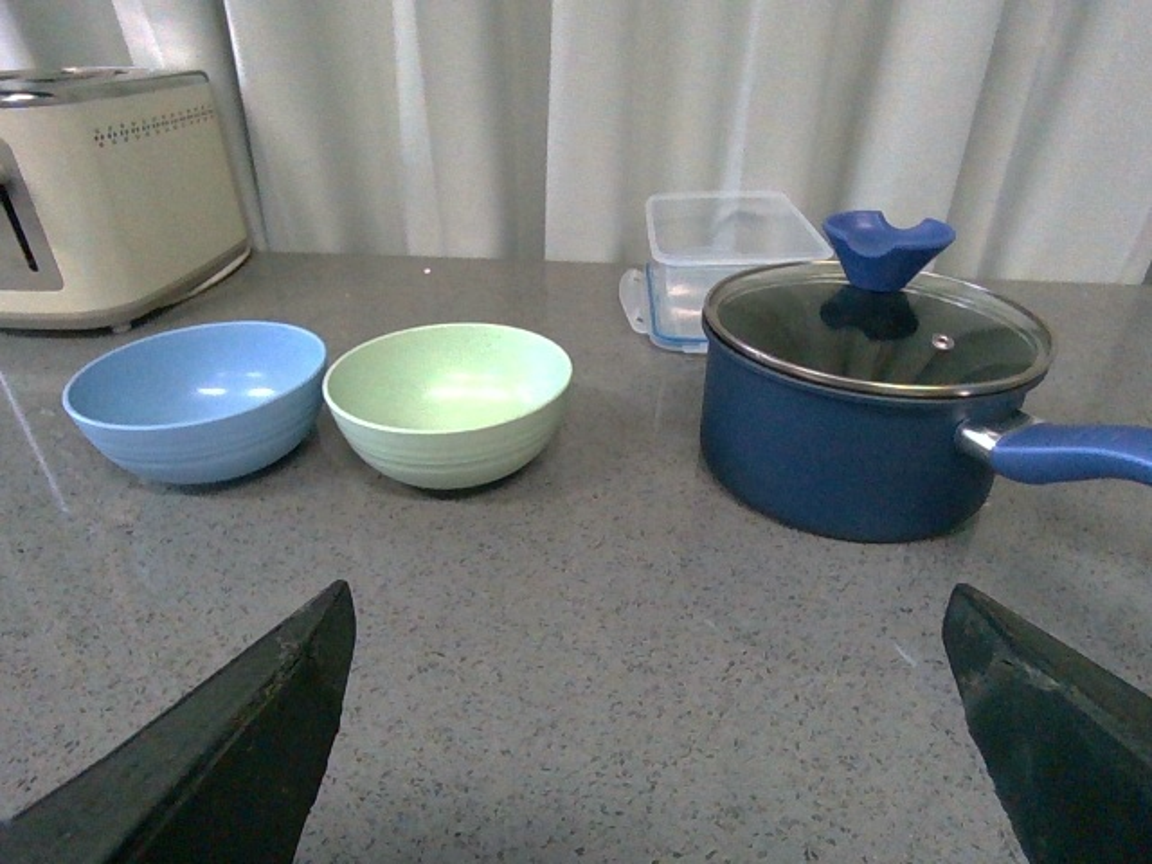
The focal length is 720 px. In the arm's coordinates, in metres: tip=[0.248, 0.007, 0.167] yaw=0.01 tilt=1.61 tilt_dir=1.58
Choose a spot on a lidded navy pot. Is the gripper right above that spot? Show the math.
Lidded navy pot: at (864, 423)
Going straight down, the gripper lands: below the picture
Gap right in the picture ≈ 0.114 m
Gap up in the picture ≈ 0.198 m
Picture right, in the arm's axes = (cos(yaw), sin(yaw)) = (cos(0.01), sin(0.01)) = (1.000, 0.010)
Picture up, in the arm's axes = (-sin(yaw), cos(yaw)) = (-0.010, 1.000)
Move = gap right × picture right + gap up × picture up = 0.114 × (1.000, 0.010) + 0.198 × (-0.010, 1.000) = (0.112, 0.199) m
New position = tip + move = (0.248, 0.007) + (0.112, 0.199) = (0.360, 0.206) m
Distance to move = √(0.112² + 0.199²) = 0.228 m
Lined up (within 0.02 m)? 0.228 ≥ 0.02, so no
